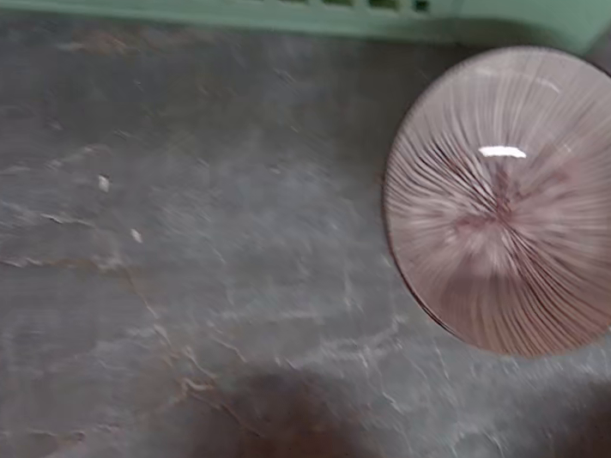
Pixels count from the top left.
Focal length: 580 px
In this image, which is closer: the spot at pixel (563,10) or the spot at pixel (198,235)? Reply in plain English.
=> The spot at pixel (563,10) sits closer.
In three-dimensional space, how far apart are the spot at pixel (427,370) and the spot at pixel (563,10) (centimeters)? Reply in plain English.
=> Roughly 16.1 centimeters in a straight line.
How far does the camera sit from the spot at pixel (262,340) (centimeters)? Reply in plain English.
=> 28.0 centimeters from the camera.
